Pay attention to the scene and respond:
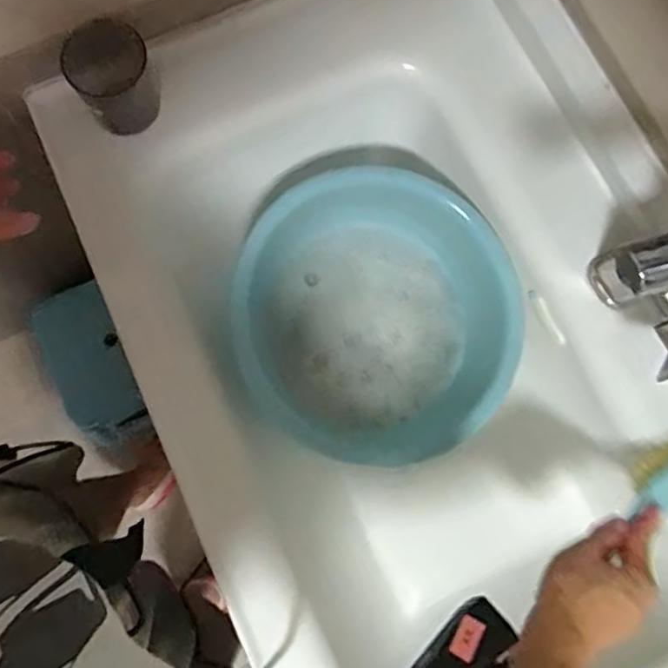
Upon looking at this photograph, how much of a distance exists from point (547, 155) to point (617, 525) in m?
0.342

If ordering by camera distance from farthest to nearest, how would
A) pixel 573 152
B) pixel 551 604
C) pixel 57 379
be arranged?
pixel 57 379 > pixel 573 152 > pixel 551 604

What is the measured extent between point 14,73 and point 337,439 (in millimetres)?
468

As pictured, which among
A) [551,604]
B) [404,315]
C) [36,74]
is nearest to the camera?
[551,604]

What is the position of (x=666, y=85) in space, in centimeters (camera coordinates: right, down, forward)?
(27.3, -20.7, 54.9)

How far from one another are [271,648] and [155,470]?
2.470 ft

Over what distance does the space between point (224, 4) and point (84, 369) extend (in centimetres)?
65.2

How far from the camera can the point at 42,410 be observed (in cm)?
114.0

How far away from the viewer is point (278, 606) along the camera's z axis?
1.991 feet

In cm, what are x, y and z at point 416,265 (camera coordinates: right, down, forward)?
(8.8, -7.8, 72.7)

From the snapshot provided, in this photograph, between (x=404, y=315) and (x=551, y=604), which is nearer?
(x=551, y=604)

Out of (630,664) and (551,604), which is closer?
(551,604)

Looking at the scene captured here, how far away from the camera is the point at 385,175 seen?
2.104ft

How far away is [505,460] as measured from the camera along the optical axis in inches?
30.25

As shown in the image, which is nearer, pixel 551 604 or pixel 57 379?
pixel 551 604

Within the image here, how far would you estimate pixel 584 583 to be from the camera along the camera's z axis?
50.1cm

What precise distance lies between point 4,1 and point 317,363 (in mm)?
436

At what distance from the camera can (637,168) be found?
0.614m

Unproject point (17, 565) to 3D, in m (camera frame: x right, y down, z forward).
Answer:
(-0.188, 0.135, 0.394)

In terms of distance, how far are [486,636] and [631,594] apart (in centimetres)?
13.5

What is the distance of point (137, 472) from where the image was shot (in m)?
1.252

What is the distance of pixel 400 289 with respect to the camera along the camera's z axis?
0.718 metres

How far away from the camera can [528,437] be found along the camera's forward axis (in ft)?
2.502
